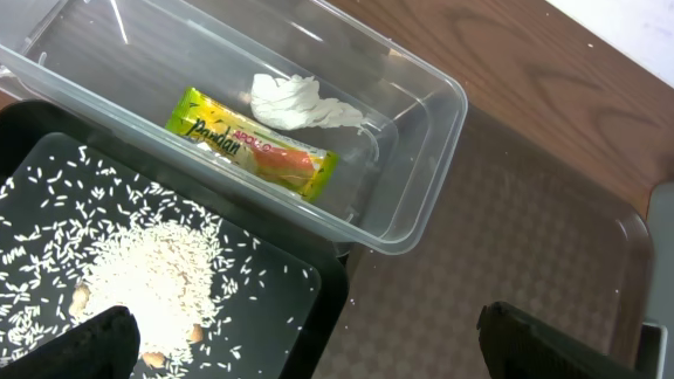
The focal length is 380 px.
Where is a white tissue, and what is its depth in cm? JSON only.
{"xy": [288, 107], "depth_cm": 30.4}
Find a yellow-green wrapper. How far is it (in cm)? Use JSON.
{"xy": [281, 159], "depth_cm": 31.0}
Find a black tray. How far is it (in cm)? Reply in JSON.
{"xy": [18, 142], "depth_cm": 27.2}
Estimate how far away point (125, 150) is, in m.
0.289
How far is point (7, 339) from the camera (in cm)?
25.7
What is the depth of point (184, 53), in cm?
32.7
